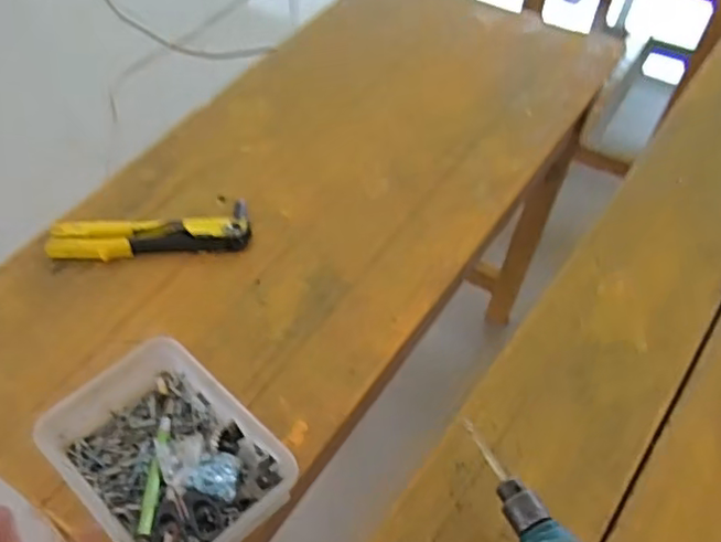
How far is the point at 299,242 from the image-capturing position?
865mm

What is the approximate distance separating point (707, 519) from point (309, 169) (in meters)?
0.635

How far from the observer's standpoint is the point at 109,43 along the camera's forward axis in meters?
2.321

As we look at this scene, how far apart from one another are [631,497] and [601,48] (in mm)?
777

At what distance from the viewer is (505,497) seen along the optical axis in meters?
0.590

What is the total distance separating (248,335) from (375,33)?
0.603m

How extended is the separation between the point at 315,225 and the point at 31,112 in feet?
5.180

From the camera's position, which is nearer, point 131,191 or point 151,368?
point 151,368

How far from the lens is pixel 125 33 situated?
2.341 meters

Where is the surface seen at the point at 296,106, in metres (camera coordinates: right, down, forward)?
(-0.101, -0.247, 1.067)

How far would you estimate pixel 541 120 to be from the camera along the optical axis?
3.486ft

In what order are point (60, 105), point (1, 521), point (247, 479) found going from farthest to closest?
point (60, 105), point (247, 479), point (1, 521)

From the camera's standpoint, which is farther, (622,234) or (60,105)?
(60,105)

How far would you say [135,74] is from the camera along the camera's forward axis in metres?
2.251

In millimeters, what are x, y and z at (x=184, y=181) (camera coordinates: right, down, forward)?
(-245, -122, 948)

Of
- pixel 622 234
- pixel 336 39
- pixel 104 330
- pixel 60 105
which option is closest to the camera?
pixel 104 330

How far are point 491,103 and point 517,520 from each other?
2.164ft

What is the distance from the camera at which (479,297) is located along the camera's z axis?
1.642m

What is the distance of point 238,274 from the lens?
83.5 centimetres

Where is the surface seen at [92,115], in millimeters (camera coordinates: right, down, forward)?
(-830, -476, 2109)

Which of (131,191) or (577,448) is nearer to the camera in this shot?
(577,448)

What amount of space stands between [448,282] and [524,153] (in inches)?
10.71

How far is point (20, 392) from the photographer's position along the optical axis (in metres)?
0.718
